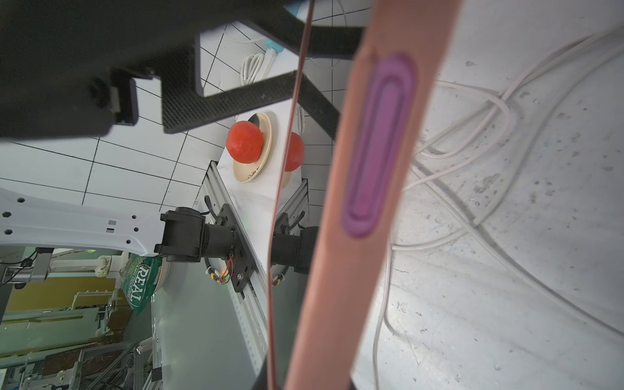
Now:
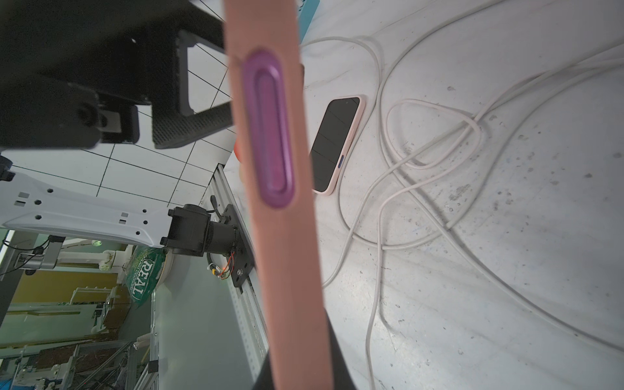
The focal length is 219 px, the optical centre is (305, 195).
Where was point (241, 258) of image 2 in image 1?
[240, 261]
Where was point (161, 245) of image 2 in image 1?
[155, 253]
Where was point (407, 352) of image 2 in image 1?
[432, 365]
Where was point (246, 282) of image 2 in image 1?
[247, 286]
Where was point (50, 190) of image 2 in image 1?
[20, 200]
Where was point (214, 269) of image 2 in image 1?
[213, 273]
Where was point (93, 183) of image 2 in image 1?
[77, 189]
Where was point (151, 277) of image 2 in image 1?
[148, 283]
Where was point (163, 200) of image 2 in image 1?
[155, 202]
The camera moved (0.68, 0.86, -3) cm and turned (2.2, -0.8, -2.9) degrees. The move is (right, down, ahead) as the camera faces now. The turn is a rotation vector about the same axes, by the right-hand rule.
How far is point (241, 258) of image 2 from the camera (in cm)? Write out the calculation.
Same point in image 1: (240, 261)
Lens distortion: small
Without the rotation = (240, 261) rotated by (-2.2, 0.8, 2.9) degrees = (239, 267)
Disparity in y = 267 - 258 = 9 px, too small to triangulate
Estimated depth: about 46.1 cm
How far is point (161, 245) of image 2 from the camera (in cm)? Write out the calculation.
Same point in image 1: (155, 253)
Lens distortion: small
Without the rotation = (155, 253) rotated by (-2.2, 0.8, 2.9) degrees = (155, 254)
Disparity in y = 254 - 245 = 9 px, too small to triangulate
Estimated depth: about 39.2 cm
